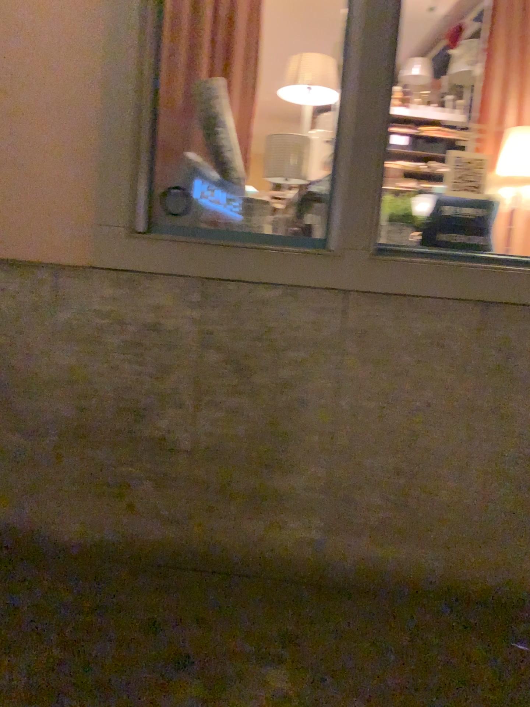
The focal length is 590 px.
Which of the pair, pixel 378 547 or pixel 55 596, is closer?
pixel 55 596

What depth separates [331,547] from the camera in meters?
2.60

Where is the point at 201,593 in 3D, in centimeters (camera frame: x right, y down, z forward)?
(-25, 100, 238)

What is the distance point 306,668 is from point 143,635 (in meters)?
0.58

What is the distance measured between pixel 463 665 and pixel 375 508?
0.67 metres

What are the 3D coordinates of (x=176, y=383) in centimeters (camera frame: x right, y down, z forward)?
(-37, 16, 250)

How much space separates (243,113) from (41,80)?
961 millimetres

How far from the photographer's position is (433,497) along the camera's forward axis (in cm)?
261

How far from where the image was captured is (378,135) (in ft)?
8.09

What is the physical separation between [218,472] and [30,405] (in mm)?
840

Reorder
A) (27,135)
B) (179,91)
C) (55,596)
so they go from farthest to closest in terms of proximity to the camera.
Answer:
(179,91), (27,135), (55,596)

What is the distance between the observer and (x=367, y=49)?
2410 mm

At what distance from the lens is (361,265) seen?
8.28ft

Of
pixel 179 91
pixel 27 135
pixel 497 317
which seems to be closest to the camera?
pixel 27 135

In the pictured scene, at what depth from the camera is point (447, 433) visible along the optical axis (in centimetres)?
259

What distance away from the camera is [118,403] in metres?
2.50

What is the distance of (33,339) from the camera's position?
8.02 ft

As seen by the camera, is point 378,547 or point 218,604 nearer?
point 218,604

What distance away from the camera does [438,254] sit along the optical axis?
2609 mm

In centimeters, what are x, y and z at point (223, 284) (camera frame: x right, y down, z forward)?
(-17, -26, 249)

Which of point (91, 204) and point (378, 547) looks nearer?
point (91, 204)

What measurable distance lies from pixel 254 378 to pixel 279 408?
0.17m

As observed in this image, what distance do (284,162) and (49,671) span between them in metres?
2.20
